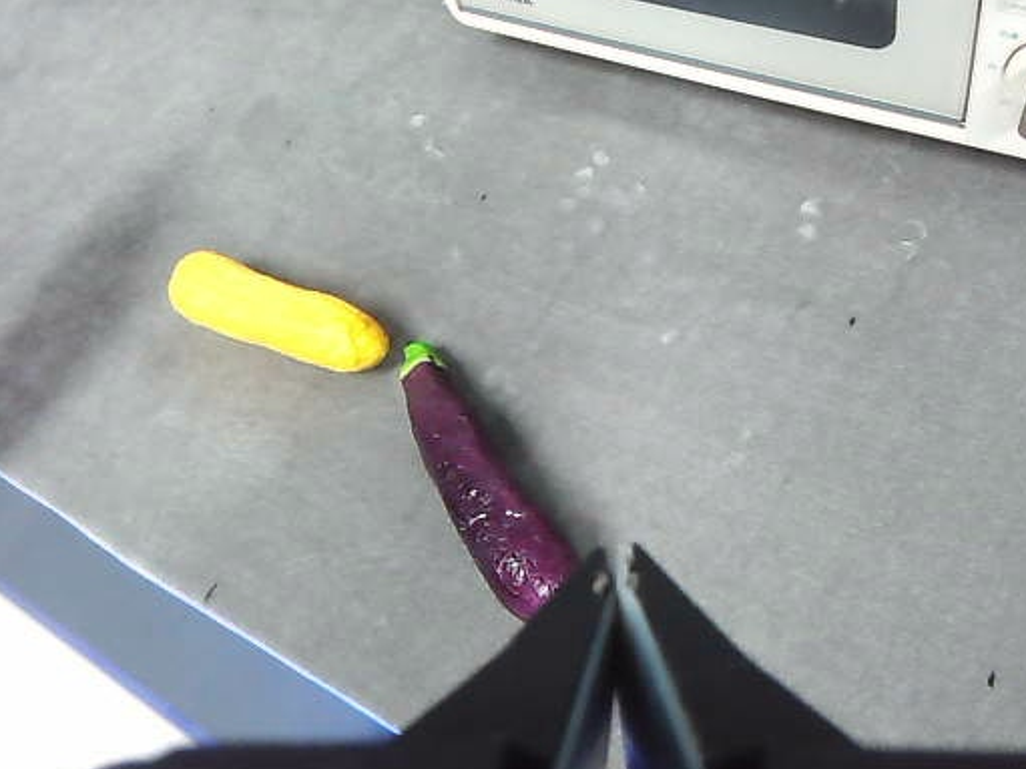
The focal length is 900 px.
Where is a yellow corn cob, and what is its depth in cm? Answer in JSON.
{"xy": [278, 310], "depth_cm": 45.8}
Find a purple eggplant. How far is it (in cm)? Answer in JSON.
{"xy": [478, 488], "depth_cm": 38.7}
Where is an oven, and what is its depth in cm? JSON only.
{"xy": [954, 47], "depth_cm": 37.5}
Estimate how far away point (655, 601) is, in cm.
11.0
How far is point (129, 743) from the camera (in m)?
0.418
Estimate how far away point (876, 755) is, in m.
0.058
